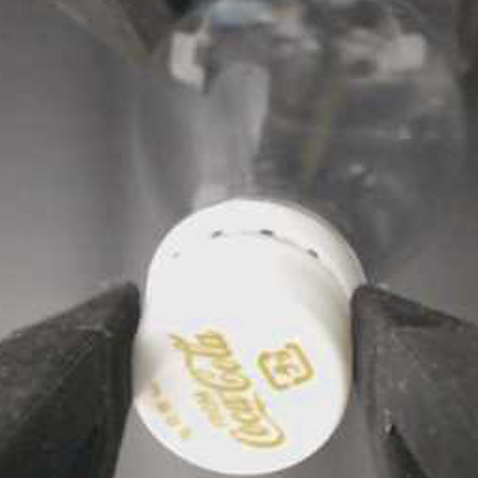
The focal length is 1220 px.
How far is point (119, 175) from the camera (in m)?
0.367
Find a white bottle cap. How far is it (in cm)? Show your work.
Position in the image: (246, 338)
Opposite edges: (229, 472), (264, 199)
Size in pixels = √((264 − 229)² + (472 − 199)²) = 275 px
True size ≈ 3.7 cm
Distance = focal length × true size / size in pixels = 1220 × 3.7 / 275 = 16.4 cm
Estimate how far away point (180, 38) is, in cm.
21.8
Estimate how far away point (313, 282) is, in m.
0.153
